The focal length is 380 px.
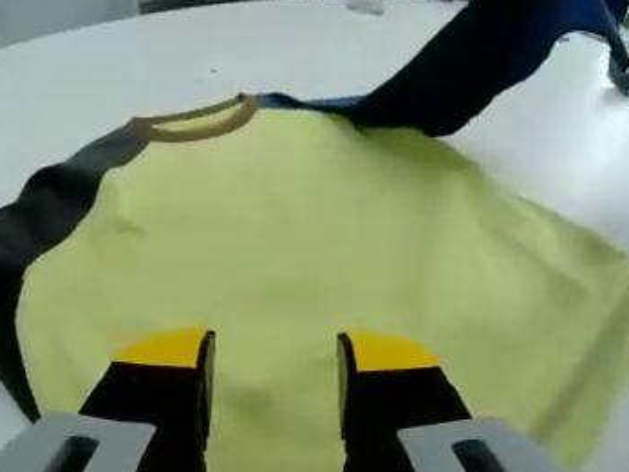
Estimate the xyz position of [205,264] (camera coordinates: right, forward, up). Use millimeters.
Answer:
(-61, 212, -18)

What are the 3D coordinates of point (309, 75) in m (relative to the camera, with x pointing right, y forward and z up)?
(-0.004, 0.472, 0.209)

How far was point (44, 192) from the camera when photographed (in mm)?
228

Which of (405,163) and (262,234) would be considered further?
(405,163)

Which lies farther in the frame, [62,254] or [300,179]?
[300,179]

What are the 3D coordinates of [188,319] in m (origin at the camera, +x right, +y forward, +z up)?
(-0.060, 0.178, -0.042)

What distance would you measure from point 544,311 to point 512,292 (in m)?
0.026

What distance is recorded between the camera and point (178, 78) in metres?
0.444

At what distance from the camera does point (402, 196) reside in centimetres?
27.9

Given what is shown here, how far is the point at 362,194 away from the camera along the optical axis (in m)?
0.277

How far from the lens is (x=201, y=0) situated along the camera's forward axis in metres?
1.902

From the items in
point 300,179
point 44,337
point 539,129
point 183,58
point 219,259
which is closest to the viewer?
point 44,337

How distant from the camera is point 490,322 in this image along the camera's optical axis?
7.71 inches

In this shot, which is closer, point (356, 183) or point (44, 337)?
point (44, 337)

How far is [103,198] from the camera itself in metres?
0.241

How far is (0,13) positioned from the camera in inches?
24.45

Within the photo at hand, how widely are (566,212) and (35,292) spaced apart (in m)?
0.380

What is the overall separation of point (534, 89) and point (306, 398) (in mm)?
598

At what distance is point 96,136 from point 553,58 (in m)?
0.996

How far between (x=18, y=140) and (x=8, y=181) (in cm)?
8.5

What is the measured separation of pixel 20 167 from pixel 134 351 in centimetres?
29.4

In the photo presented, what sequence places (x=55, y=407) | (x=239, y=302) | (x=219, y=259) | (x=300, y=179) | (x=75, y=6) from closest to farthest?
(x=55, y=407), (x=239, y=302), (x=219, y=259), (x=300, y=179), (x=75, y=6)

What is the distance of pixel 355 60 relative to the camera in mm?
535
